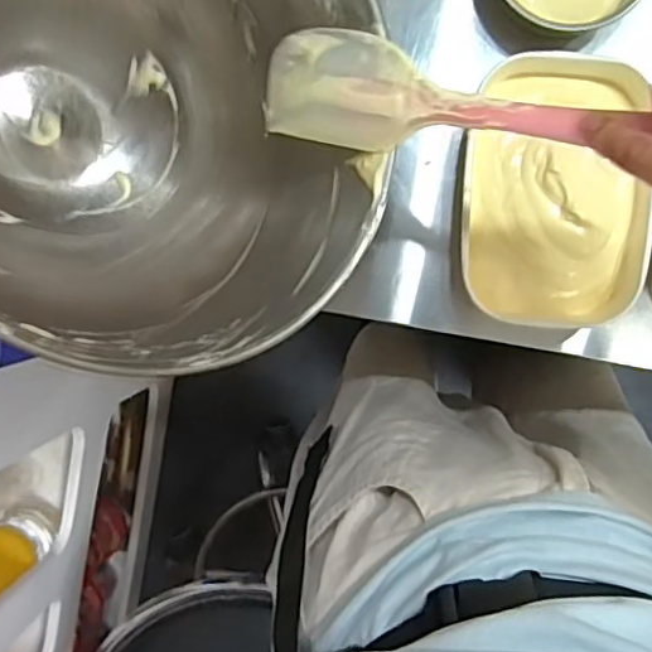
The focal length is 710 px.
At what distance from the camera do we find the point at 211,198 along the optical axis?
1.576 ft

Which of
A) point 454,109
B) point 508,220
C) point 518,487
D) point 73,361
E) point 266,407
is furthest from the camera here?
point 266,407

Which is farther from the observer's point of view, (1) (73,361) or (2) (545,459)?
(2) (545,459)

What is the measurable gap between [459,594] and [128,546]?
108.3cm

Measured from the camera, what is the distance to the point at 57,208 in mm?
475

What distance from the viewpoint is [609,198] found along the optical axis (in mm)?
438

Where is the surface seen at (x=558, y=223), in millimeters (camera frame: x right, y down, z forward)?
(150, -66, 448)

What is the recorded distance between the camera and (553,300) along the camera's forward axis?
1.516 feet

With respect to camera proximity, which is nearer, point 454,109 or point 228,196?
point 454,109

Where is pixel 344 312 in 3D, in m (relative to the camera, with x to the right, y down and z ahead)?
(0.026, -0.017, 0.888)

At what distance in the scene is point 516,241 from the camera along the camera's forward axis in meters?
0.455

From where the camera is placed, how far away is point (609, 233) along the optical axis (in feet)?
1.467

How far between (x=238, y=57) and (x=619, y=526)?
1.172ft

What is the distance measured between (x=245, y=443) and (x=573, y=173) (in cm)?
114.4

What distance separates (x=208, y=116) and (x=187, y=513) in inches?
42.74

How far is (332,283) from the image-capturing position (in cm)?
36.0

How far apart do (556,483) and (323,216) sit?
8.00 inches

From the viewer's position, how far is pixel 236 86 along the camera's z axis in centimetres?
46.6

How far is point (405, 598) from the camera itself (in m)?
0.363

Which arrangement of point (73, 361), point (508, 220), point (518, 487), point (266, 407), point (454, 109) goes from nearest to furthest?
1. point (73, 361)
2. point (454, 109)
3. point (518, 487)
4. point (508, 220)
5. point (266, 407)

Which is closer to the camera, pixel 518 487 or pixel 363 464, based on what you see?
pixel 518 487

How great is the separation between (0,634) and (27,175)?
62.6 centimetres

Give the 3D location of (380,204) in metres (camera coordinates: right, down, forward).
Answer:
(0.029, -0.062, 0.366)
